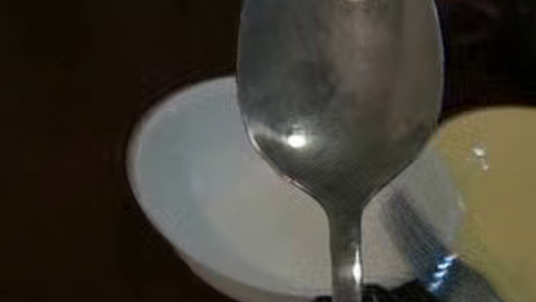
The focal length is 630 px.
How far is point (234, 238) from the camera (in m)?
0.310
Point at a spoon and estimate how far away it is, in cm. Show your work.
Position in the image: (339, 51)
Endpoints: (240, 109), (435, 116)
Size in the image = √((435 − 240)² + (116 − 109)²) = 195 px
Actual size ≈ 3.9 cm
Depth = focal length × actual size ÷ size in the image = 630 × 3.9 ÷ 195 = 12.6 cm
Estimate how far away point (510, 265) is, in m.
0.337
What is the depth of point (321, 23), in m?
0.116
